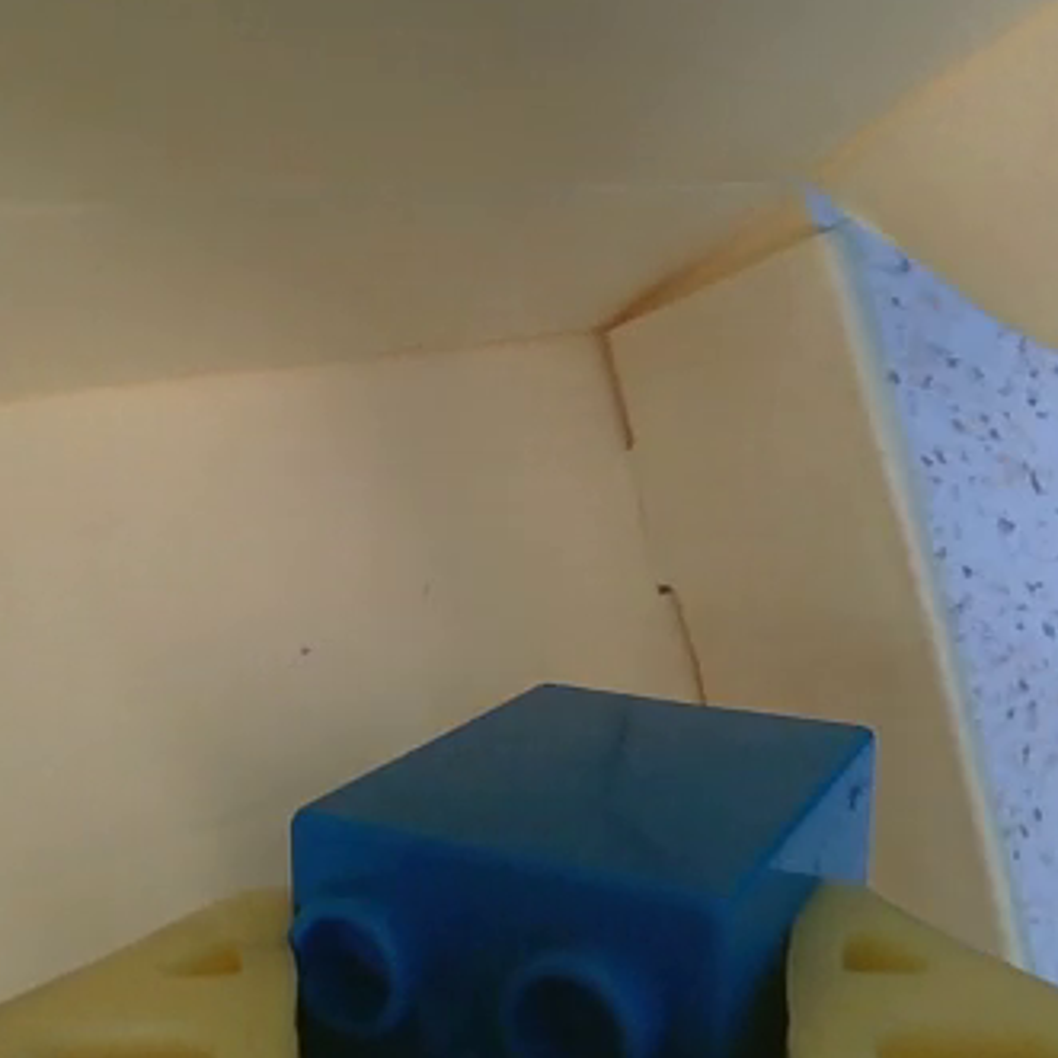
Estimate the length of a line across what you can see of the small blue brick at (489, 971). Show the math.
True size ≈ 3.0 cm
Opposite edges: (298, 971), (781, 971)
Size in the image = 781 - 298 = 483 px
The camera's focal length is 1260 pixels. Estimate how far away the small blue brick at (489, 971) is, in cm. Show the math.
Depth = focal length * true size / size in the image = 1260 * 3.0 / 483 = 7.8 cm
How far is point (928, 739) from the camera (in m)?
0.14
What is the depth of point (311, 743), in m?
0.14
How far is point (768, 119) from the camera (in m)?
0.12
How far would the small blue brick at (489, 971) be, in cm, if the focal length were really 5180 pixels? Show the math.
Depth = focal length * true size / size in the image = 5180 * 3.0 / 483 = 32.2 cm
